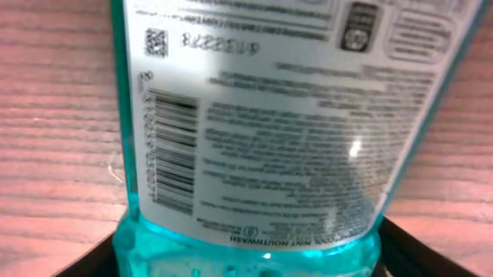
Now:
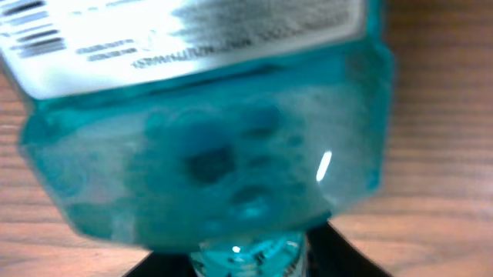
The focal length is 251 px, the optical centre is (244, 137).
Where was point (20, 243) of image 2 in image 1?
[35, 238]
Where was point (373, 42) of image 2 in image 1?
moved
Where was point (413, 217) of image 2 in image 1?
[422, 219]
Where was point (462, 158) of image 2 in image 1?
[472, 164]
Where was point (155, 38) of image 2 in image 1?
moved
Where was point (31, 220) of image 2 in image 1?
[49, 215]
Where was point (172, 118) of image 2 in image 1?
moved
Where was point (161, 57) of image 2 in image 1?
moved
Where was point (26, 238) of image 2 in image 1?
[42, 233]
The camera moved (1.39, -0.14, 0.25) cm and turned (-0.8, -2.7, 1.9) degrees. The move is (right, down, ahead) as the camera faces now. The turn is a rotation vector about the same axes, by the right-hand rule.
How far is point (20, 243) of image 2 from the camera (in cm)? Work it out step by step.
Same point in image 1: (35, 238)
Lens distortion: small
With the camera's turn undone = (35, 238) rotated by (0.8, 2.7, -1.9) degrees = (59, 237)
Shift in x = 59 − 20 = 39 px
Pixels from centre = 59 − 244 = -185 px
Depth = (focal length × move right − pixels from centre × move ahead) / shift = (251 × 1.39 − (-185) × 0.25) / 39 = (348.89 − (-46.25)) / 39 = 395.14 / 39 = 10.1 cm
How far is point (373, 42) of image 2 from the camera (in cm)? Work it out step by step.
Same point in image 1: it moved, so can't triangulate
Depth ≈ 6.9 cm
